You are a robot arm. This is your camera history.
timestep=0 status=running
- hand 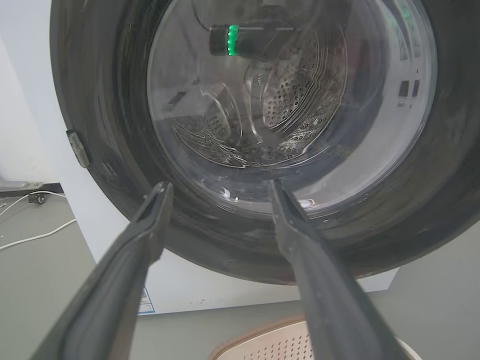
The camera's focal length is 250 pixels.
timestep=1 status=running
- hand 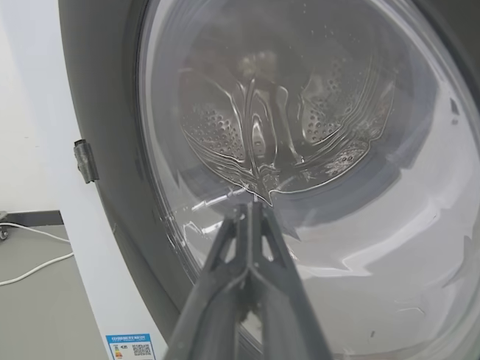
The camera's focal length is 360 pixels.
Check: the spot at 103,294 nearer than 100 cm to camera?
Yes.
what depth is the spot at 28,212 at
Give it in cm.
114.1 cm.
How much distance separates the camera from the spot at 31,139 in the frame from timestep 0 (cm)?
86.6 cm.
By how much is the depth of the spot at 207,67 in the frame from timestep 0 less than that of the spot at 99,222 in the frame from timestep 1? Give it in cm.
14.1 cm.
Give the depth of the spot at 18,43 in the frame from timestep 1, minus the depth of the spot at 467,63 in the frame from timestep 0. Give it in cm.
9.3 cm.
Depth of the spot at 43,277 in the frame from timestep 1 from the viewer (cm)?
94.0 cm.
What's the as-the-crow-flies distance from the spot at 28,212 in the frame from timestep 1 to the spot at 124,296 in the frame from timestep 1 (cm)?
79.0 cm.
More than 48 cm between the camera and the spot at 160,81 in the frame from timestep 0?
No.
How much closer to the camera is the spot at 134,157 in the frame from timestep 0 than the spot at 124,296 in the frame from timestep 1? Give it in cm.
21.3 cm.
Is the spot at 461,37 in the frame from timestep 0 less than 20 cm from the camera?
No.
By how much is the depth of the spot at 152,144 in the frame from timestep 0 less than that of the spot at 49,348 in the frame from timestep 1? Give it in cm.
40.8 cm.
